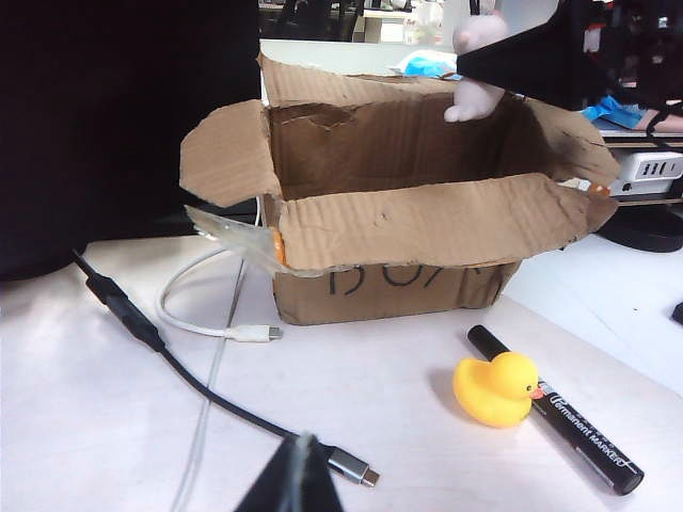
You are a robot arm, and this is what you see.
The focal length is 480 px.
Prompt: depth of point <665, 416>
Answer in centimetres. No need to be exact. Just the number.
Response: 31

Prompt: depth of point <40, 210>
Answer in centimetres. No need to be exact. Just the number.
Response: 34

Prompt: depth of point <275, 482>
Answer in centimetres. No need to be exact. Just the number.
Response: 8

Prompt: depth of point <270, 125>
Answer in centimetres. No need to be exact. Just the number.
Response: 35

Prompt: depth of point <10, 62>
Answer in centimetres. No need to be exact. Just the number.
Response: 29

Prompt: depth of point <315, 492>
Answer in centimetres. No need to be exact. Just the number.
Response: 8

